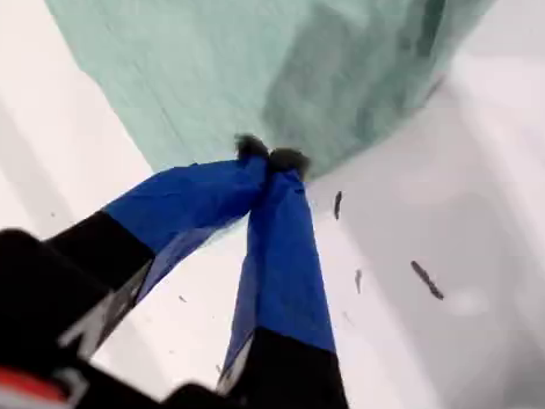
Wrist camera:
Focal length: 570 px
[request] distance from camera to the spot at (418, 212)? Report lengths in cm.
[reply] The spot at (418, 212) sits about 23.6 cm away.
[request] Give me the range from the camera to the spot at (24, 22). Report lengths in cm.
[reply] Depth: 34.3 cm.
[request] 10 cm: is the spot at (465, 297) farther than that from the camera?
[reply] Yep.
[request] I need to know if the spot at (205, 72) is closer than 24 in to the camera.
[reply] Yep.
